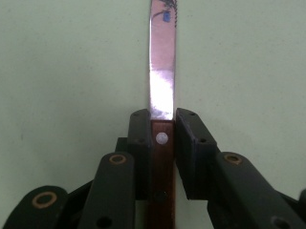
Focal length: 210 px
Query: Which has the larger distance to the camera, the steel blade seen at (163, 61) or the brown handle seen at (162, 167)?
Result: the steel blade
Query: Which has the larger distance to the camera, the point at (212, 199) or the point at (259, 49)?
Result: the point at (259, 49)
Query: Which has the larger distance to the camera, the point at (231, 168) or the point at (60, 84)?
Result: the point at (60, 84)
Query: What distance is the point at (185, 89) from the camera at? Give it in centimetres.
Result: 11.8cm
